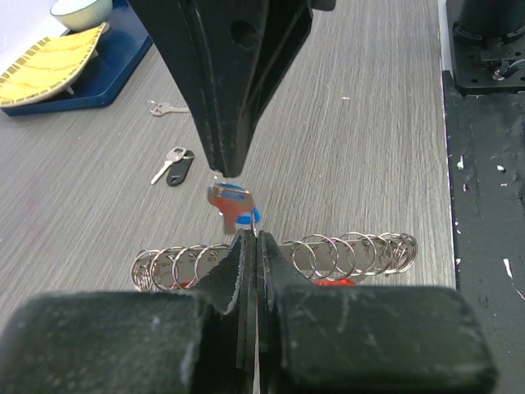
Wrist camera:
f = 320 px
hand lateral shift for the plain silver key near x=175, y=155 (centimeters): left 9
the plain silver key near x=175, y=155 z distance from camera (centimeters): 35
